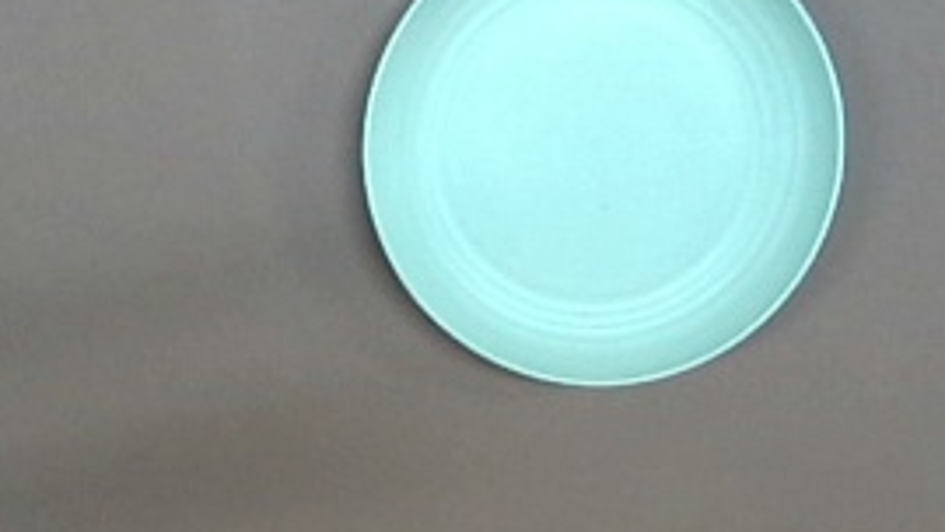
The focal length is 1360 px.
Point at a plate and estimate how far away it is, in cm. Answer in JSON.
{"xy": [600, 110], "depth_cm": 64.7}
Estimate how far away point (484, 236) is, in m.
0.654
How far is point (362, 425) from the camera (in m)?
0.678
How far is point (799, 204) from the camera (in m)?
0.640
